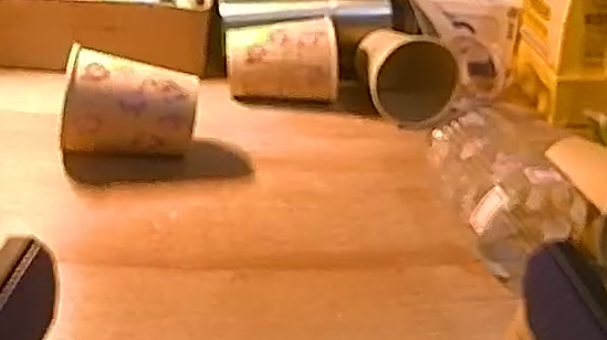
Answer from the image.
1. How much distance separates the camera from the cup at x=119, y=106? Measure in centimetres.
40.5 centimetres
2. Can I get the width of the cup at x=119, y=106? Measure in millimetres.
82 millimetres
